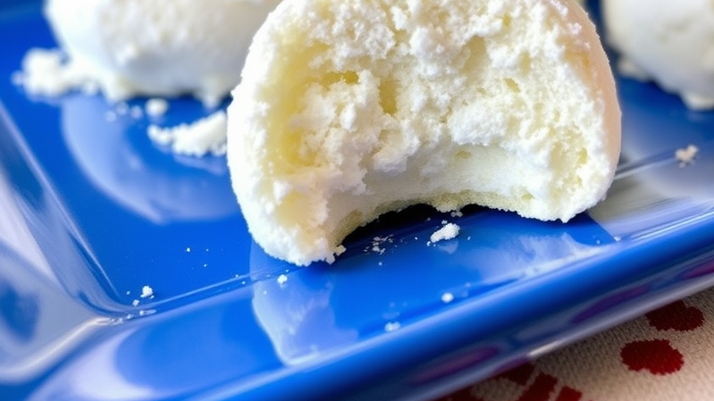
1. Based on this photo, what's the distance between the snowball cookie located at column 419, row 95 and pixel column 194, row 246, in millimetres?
27 mm
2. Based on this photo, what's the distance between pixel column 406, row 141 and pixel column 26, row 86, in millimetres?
60 mm
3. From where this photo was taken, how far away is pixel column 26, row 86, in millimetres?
176 mm
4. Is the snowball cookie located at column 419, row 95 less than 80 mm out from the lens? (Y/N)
N
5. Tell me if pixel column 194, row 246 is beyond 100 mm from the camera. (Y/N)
Y
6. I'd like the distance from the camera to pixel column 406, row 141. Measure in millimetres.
139 mm
